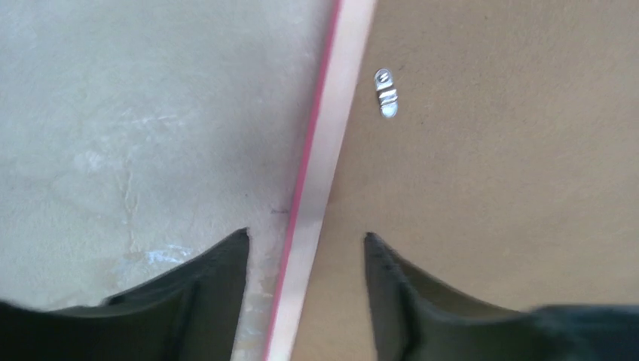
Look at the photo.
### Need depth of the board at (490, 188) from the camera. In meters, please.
0.192 meters

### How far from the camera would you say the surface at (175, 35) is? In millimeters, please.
139 millimeters

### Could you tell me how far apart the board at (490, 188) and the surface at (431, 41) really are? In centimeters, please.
9.2 centimeters

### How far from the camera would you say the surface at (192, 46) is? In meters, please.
0.142 meters

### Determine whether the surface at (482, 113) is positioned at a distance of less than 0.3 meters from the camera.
Yes

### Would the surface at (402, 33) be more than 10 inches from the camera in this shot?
No

